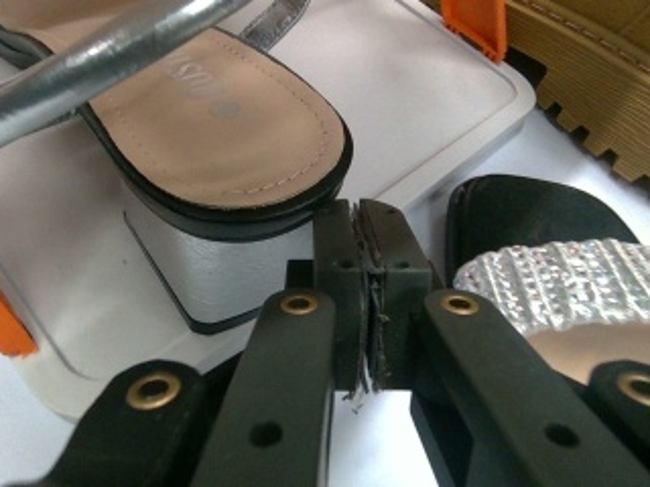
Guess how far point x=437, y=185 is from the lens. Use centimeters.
The depth is 18 cm.

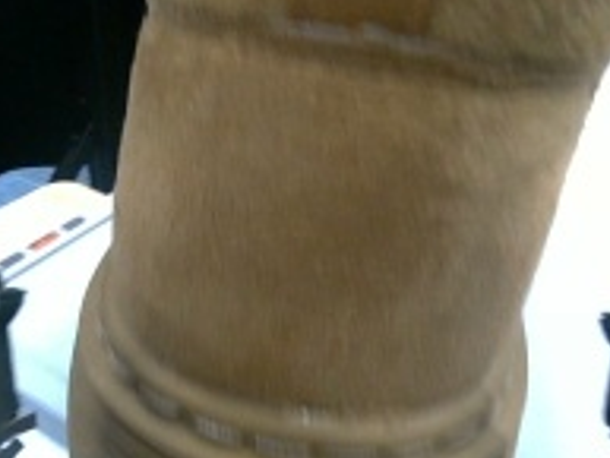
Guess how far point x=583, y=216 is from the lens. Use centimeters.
The depth is 26 cm.

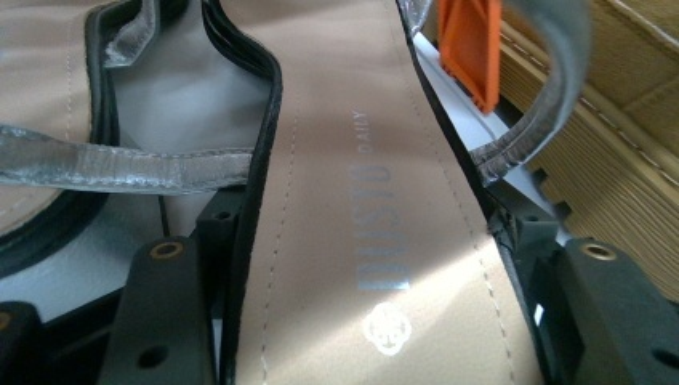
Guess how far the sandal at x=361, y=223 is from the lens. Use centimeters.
The depth is 7 cm.

